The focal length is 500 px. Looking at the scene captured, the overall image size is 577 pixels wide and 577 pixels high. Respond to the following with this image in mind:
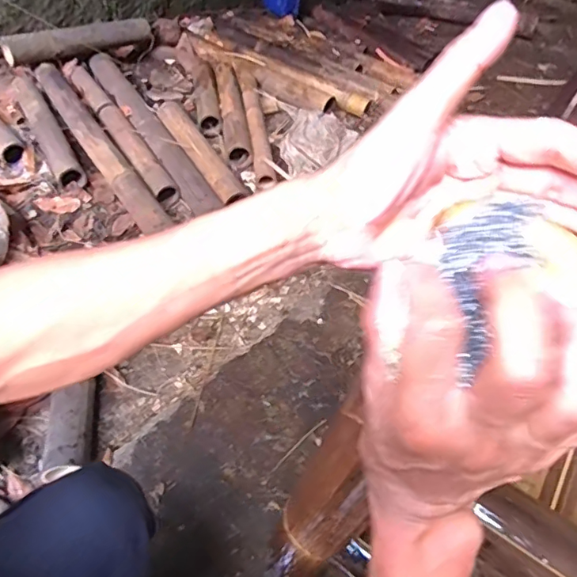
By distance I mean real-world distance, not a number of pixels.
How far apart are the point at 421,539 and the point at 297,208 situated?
17.7 cm

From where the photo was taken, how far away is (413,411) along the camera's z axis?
197mm

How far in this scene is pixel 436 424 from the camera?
0.19m

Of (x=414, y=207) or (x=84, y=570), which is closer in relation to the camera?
(x=414, y=207)

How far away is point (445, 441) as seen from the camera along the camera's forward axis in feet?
0.64

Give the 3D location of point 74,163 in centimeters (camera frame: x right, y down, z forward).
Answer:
(-58.1, -33.6, 135.4)

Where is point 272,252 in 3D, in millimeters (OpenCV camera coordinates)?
(-9, -19, 271)

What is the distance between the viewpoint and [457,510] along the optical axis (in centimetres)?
24.4

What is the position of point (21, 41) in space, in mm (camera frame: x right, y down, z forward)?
(-780, -717, 1466)

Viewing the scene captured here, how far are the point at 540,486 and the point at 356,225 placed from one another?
1.366 feet

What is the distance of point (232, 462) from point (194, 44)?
1510 millimetres

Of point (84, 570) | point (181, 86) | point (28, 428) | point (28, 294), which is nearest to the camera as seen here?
point (28, 294)

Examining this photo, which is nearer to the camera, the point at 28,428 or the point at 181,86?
the point at 28,428

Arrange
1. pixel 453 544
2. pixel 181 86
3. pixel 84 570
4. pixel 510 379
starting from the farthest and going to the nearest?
pixel 181 86, pixel 84 570, pixel 453 544, pixel 510 379

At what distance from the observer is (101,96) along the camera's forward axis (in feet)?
4.99

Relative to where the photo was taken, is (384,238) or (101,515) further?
(101,515)

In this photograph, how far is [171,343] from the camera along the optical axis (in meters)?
1.00

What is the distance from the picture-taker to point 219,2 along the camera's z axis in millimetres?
1988

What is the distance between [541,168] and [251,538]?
68.1cm

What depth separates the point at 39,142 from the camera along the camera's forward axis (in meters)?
1.35

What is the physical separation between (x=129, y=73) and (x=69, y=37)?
231 mm

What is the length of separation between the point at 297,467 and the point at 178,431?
0.21 meters

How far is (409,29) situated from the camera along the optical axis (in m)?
2.28
